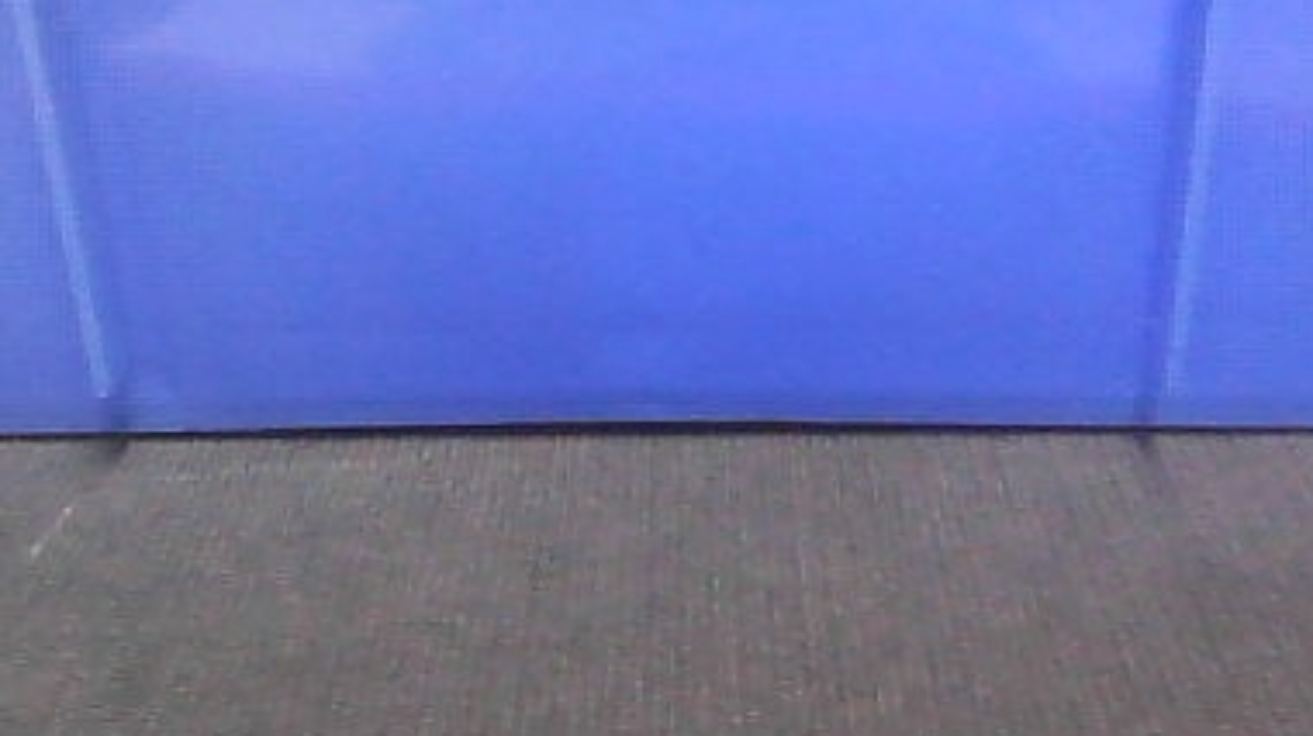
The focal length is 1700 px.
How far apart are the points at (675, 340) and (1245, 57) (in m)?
0.112
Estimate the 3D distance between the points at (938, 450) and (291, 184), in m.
0.128
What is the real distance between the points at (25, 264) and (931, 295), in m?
0.164
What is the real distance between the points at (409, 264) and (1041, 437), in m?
0.121
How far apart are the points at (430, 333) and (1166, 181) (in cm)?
13.5
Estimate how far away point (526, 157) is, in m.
0.294
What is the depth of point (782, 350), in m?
0.312
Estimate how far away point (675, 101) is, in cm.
28.9
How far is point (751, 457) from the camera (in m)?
0.320
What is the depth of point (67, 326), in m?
0.315
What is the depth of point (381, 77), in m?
0.287
